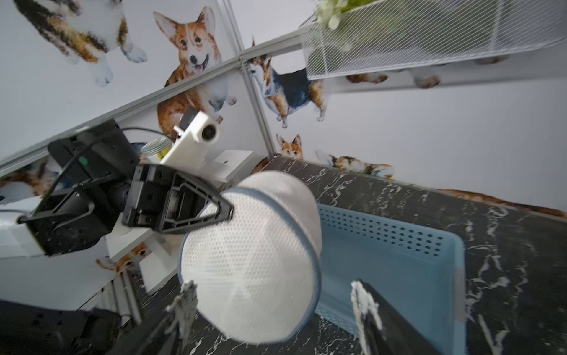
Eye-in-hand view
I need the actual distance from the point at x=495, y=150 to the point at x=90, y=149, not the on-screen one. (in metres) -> approx. 0.733 m
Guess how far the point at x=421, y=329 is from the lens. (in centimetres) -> approx. 33.7 cm
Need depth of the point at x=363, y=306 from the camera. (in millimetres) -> approx. 85 mm
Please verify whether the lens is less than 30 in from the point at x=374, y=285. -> yes
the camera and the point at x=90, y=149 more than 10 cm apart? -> yes
